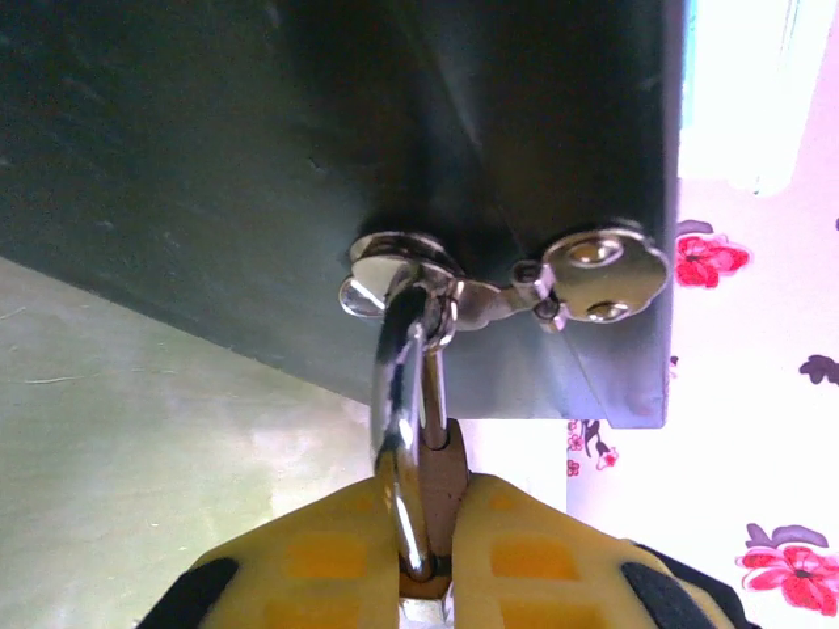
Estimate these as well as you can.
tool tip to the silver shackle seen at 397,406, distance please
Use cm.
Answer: 4.2
